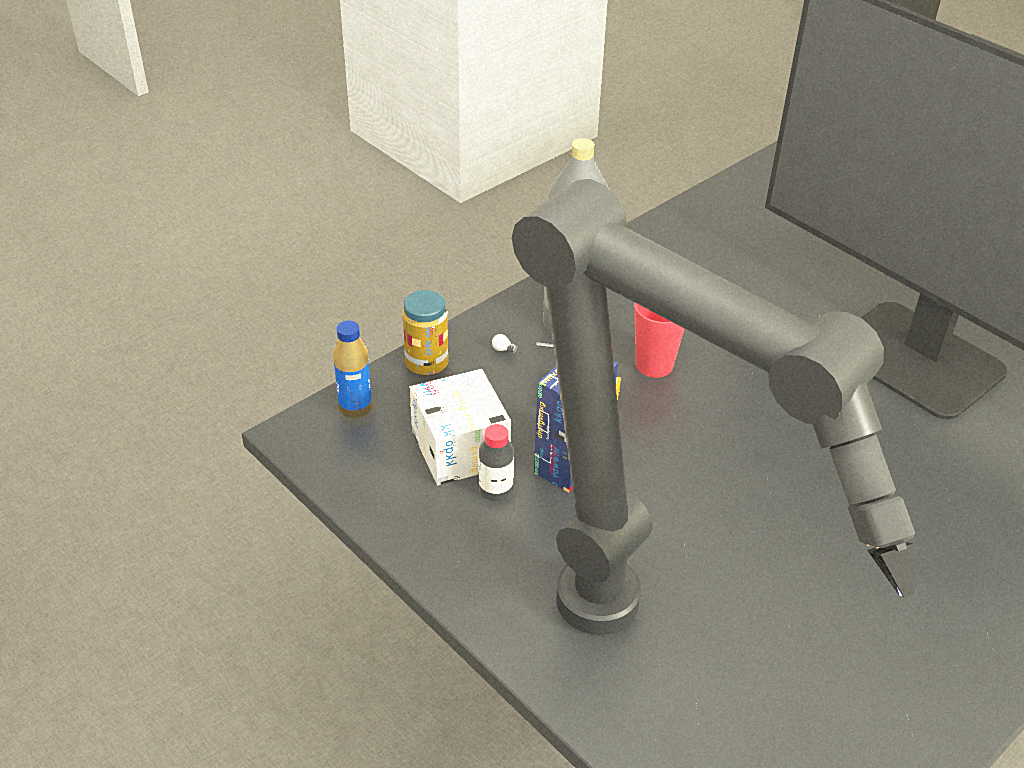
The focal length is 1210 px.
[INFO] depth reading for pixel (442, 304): 1.70 m
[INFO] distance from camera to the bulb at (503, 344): 1.78 m
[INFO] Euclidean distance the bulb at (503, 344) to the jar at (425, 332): 0.14 m
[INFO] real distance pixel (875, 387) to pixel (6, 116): 2.83 m
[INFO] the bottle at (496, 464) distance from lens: 1.53 m
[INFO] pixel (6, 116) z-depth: 3.57 m
